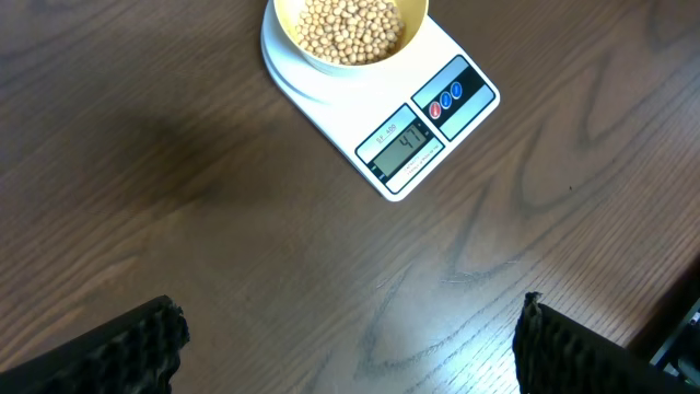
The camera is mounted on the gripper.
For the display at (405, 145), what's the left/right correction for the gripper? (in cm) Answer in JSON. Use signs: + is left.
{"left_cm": -4.8}

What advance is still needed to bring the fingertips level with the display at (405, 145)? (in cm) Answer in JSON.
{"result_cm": 24.4}

